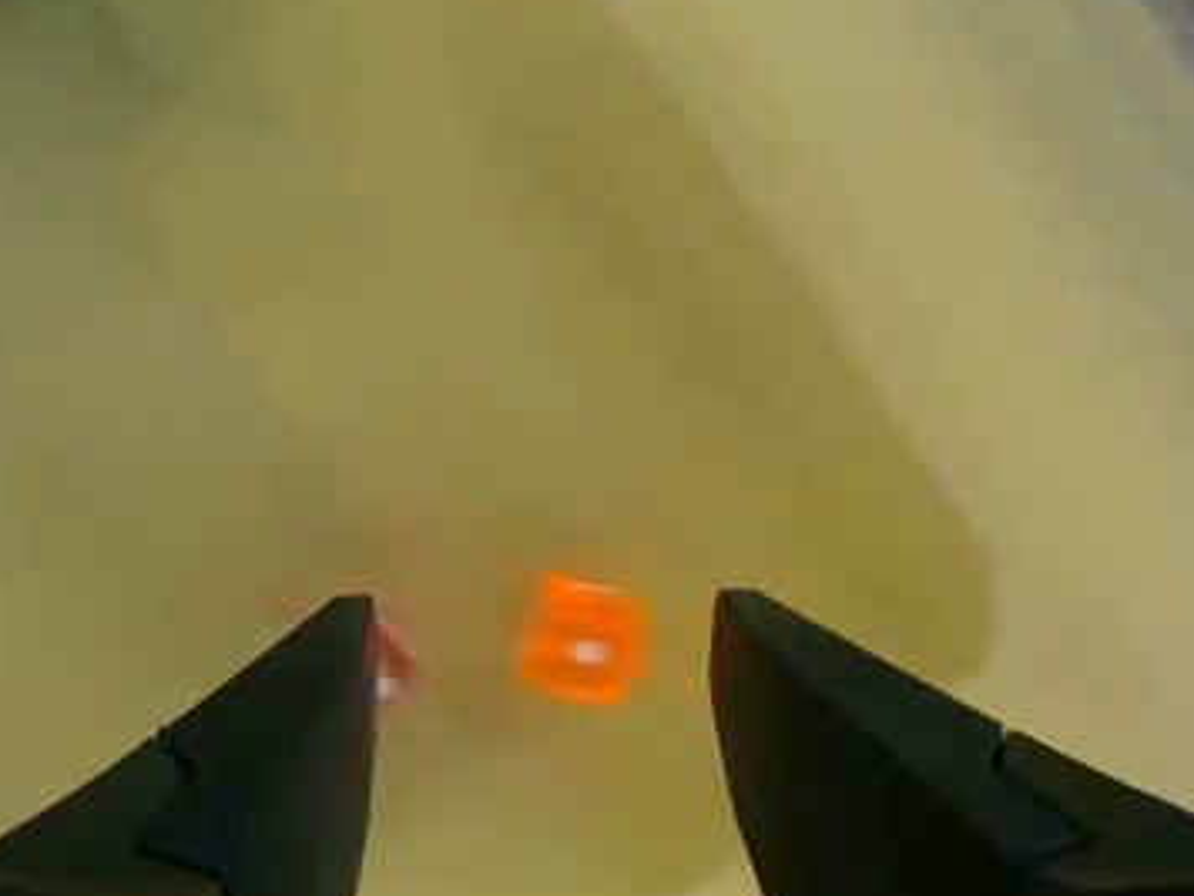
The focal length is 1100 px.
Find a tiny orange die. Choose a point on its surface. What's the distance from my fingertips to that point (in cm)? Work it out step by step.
Where the fingertips would meet: pixel (572, 663), depth ≈ 10.9 cm
Tiny orange die: pixel (571, 642), depth ≈ 15.8 cm
Ahead = object depth − fingertip depth = 15.8 − 10.9 = 4.9 cm
Right of the fingertips ≈ 0.5 cm
Down from the fingertips ≈ 0.5 cm
Straight-line distance = √(ahead² + right² + down²) = √(4.9² + 0.5² + 0.5²) = 5.0 cm
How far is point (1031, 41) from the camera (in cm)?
15.6
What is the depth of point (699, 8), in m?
0.15
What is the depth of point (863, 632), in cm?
16.0
